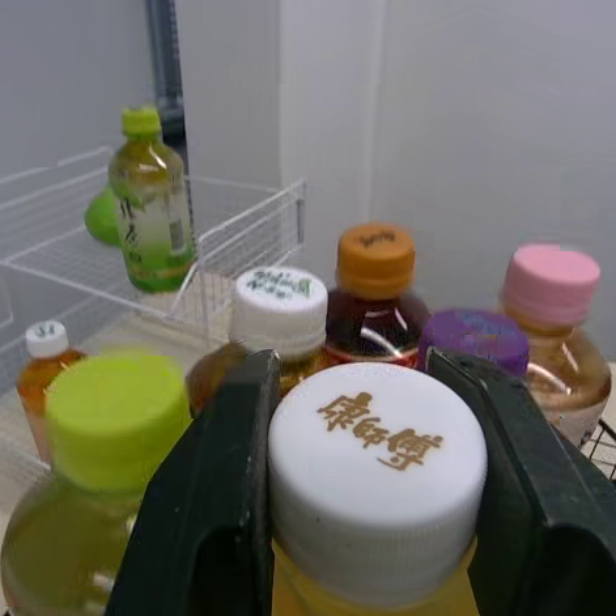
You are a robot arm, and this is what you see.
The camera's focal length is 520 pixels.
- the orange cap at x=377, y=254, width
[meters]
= 0.030
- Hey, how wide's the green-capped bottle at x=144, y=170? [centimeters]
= 5.7
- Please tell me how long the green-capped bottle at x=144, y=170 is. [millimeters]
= 155
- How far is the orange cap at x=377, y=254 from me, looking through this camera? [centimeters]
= 19.8
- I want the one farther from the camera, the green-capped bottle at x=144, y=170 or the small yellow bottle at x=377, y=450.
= green-capped bottle
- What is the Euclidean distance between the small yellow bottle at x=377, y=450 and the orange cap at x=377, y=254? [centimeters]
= 13.5
